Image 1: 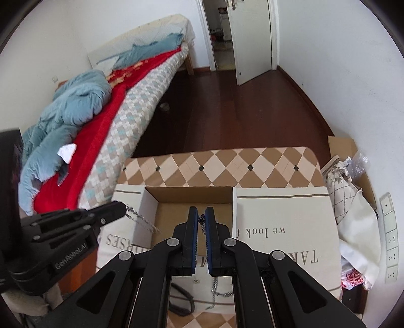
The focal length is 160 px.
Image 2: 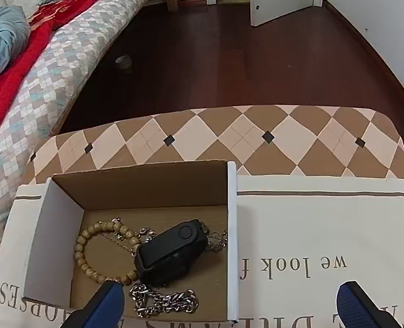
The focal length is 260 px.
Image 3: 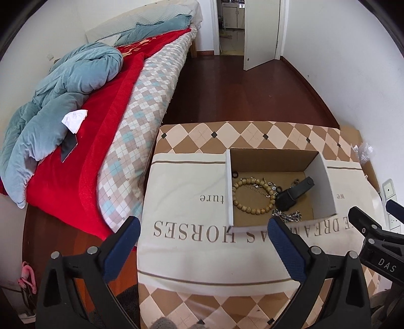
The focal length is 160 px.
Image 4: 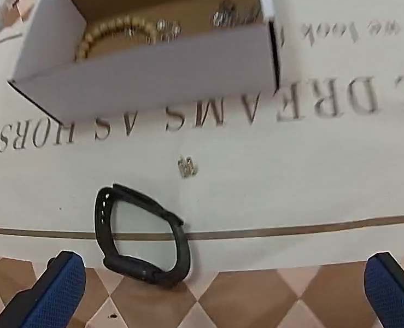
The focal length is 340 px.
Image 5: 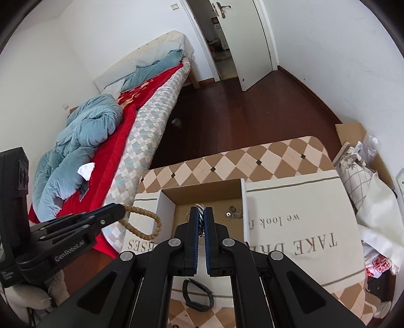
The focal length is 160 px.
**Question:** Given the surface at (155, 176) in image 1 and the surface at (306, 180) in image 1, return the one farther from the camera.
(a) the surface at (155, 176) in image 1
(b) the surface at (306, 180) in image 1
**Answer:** (a) the surface at (155, 176) in image 1

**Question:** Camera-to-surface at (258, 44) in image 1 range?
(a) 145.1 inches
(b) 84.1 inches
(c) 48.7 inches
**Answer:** (c) 48.7 inches

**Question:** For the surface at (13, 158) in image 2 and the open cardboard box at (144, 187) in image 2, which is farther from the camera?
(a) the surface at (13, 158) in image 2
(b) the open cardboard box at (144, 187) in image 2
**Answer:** (a) the surface at (13, 158) in image 2

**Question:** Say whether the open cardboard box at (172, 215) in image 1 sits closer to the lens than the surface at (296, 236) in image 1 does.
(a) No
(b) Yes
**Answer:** (a) No

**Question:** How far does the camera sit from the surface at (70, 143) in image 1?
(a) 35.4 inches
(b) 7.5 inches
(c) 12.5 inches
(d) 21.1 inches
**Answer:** (d) 21.1 inches

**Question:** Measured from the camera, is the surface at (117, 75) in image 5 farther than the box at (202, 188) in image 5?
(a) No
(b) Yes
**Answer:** (b) Yes

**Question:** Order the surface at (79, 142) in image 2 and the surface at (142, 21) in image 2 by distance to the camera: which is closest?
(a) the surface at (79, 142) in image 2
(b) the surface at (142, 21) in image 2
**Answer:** (a) the surface at (79, 142) in image 2

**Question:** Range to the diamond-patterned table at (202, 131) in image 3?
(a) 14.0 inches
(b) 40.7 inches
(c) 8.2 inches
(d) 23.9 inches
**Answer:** (a) 14.0 inches

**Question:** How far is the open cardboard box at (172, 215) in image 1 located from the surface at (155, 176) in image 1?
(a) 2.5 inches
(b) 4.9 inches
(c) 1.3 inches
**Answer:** (b) 4.9 inches

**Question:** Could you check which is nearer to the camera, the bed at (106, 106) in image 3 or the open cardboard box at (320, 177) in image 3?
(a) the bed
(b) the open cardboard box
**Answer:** (b) the open cardboard box

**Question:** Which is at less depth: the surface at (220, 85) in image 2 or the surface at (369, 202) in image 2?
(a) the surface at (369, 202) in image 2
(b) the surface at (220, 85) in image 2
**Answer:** (a) the surface at (369, 202) in image 2

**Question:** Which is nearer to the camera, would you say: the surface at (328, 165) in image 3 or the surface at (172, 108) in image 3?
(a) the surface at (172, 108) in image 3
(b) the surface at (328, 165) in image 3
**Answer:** (b) the surface at (328, 165) in image 3

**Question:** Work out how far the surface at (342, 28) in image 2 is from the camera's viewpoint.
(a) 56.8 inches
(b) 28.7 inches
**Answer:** (a) 56.8 inches

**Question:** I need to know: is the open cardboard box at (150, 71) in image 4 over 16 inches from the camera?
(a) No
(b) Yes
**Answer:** (a) No

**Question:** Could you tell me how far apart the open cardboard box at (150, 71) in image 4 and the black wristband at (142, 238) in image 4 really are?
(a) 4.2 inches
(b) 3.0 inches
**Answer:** (a) 4.2 inches

